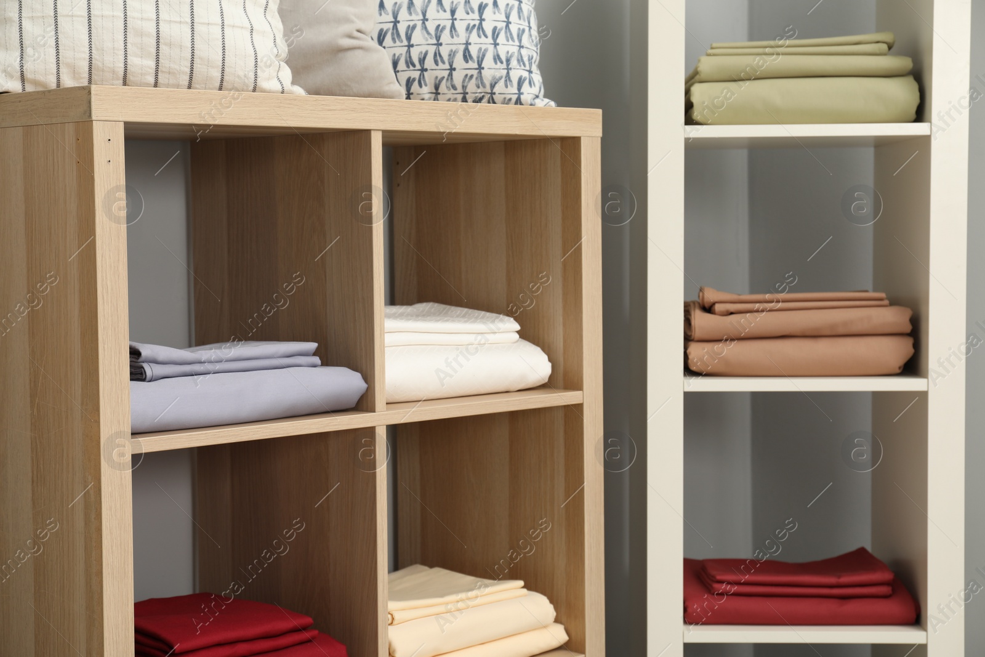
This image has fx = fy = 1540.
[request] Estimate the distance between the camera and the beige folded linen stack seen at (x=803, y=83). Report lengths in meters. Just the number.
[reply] 2.10
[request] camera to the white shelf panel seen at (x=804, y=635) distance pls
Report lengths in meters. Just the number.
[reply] 2.11
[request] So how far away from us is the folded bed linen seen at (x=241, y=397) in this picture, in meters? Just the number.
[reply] 1.79
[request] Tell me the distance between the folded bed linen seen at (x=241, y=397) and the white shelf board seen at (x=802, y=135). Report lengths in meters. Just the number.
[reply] 0.84
